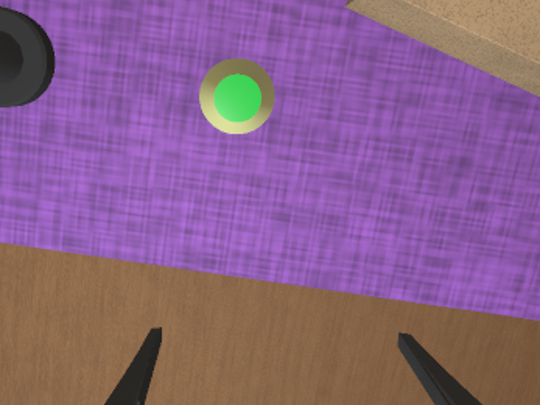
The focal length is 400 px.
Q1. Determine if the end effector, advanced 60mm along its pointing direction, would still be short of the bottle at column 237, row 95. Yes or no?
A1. Yes.

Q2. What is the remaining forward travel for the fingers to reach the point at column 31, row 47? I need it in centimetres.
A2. Something like 21.0cm.

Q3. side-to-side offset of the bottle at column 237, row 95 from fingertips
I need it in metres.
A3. About 0.016m left, I think.

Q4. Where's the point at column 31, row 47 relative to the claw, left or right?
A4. That's left.

